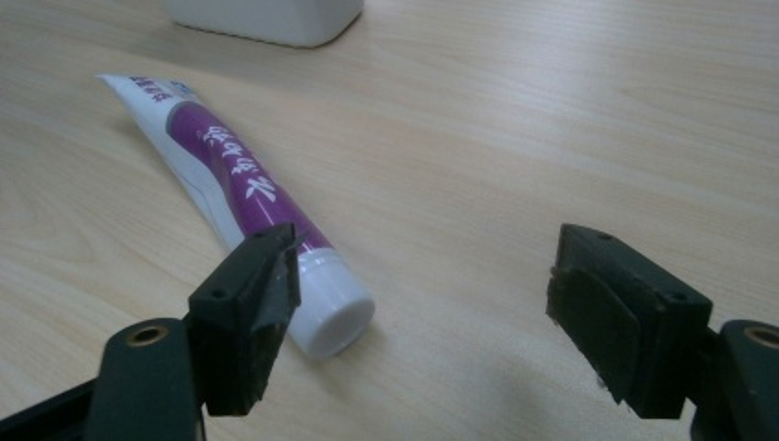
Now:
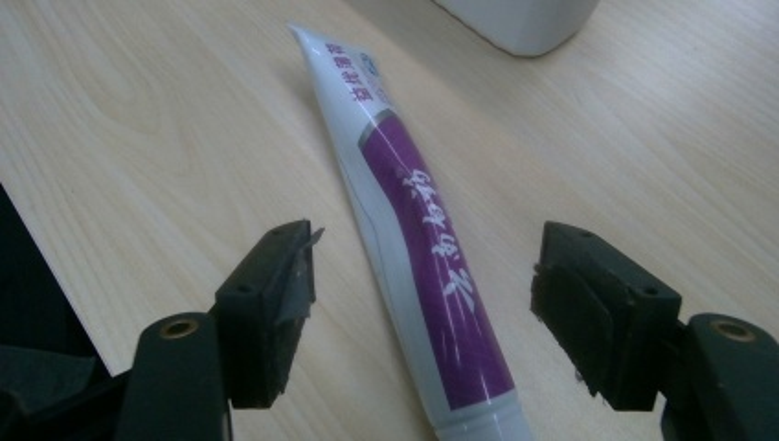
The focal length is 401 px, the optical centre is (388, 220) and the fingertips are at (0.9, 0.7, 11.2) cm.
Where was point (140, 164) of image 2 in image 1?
out of view
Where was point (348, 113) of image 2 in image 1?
[152, 112]
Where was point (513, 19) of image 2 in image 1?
[290, 20]
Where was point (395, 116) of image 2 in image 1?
[196, 103]
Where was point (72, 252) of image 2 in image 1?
out of view
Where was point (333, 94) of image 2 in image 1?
[138, 105]
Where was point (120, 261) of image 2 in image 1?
out of view
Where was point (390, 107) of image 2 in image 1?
[191, 100]
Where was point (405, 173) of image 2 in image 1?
[203, 132]
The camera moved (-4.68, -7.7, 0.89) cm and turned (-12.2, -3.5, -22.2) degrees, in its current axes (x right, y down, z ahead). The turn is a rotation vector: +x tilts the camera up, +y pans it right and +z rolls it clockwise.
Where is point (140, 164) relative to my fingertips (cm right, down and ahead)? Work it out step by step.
Match in image 1: out of view, so can't triangulate
Estimated depth ~ 17.6 cm
Right of the camera = (x - centre x) * depth / focal length = (140 - 388) * 17.6 / 401 = -10.9 cm
Down from the camera = (y - centre y) * depth / focal length = (164 - 220) * 17.6 / 401 = -2.5 cm
Offset = (right, down, depth) - fingertips = (-10.9, -2.5, 17.6) - (0.9, 0.7, 11.2) = (-11.8, -3.2, 6.4) cm
Between the fingers? no
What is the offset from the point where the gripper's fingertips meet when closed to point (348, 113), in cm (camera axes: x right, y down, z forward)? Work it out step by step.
Match in image 1: (152, 112)
Lens distortion: small
With the camera's turn undone = (152, 112) rotated by (12.2, 3.5, 22.2) degrees = (239, -66)
Parallax in y = -66 - 113 = -179 px
Pixels from centre = -66 - 220 = -286 px
Depth = (focal length * move down - pixels from centre * move ahead) / parallax = (401 * (-7.7) - (-286) * 0.89) / (-179) = (-3087.7 - (-254.54)) / (-179) = -2833.16 / (-179) = 15.8 cm
Right of the camera = (x - centre x) * depth / focal length = (348 - 388) * 15.8 / 401 = -1.6 cm
Down from the camera = (y - centre y) * depth / focal length = (113 - 220) * 15.8 / 401 = -4.2 cm
Offset = (right, down, depth) - fingertips = (-1.6, -4.2, 15.8) - (0.9, 0.7, 11.2) = (-2.5, -4.9, 4.6) cm
Between the fingers? no
